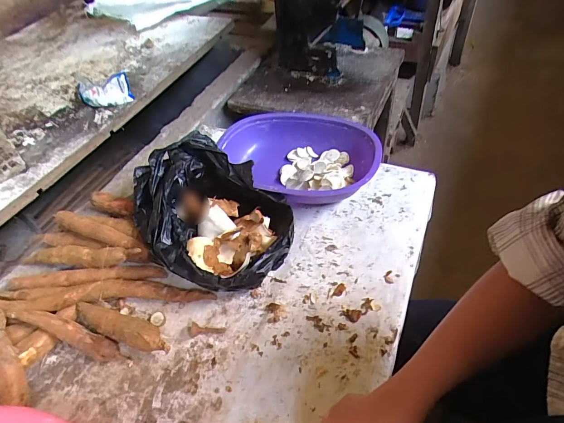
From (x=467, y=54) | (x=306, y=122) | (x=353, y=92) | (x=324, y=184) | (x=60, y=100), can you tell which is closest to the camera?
(x=324, y=184)

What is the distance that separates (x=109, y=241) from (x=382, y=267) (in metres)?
0.45

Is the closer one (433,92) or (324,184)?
(324,184)

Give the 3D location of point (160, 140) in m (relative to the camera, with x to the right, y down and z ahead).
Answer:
(-0.281, -0.163, 0.819)

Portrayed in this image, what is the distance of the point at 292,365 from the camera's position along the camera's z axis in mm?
470

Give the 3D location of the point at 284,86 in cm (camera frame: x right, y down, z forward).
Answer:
(0.5, -30.2, 85.4)

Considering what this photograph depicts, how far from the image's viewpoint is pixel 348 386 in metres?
0.45

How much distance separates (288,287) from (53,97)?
860 mm

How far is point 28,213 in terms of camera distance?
1347 millimetres

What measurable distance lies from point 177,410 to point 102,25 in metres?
1.28

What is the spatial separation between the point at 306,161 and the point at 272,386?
417mm

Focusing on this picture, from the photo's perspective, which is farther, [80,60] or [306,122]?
[80,60]

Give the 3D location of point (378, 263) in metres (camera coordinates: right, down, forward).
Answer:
(0.152, 0.081, 0.556)

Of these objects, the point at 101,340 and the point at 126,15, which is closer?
the point at 101,340

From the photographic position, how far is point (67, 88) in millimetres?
967

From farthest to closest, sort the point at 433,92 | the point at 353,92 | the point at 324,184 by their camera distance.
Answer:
the point at 433,92 > the point at 353,92 > the point at 324,184

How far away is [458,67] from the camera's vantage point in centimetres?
186.9

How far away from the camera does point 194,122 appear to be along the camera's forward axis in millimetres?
860

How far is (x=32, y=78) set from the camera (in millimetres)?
1029

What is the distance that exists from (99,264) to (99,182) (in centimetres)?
115.6

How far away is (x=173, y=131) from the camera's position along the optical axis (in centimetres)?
81.5

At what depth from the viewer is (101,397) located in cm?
47.3

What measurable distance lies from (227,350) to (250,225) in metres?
0.20
